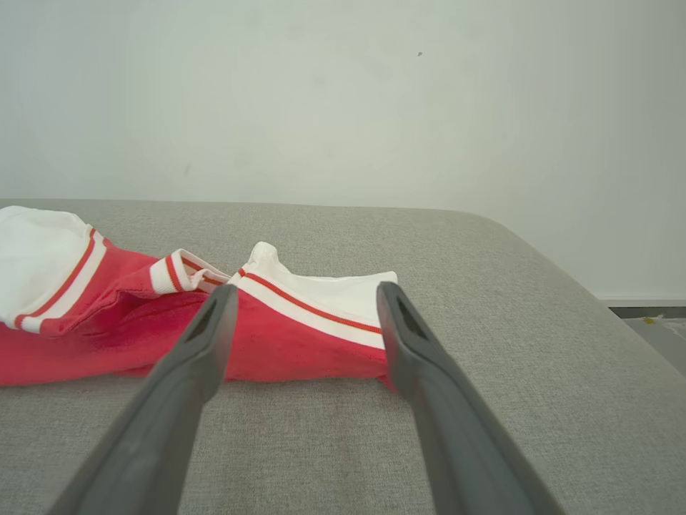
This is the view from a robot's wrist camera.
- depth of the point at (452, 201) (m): 0.700
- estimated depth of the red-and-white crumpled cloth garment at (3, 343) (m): 0.176
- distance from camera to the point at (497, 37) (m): 0.585
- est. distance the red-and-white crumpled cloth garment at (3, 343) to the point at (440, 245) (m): 0.385
